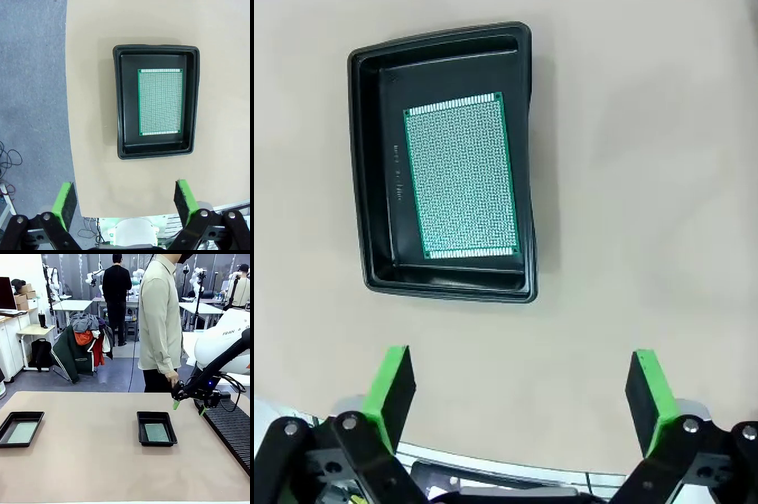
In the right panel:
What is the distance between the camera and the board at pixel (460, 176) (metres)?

Somewhere near 0.296 m.

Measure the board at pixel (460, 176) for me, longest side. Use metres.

Estimated 0.120 m.

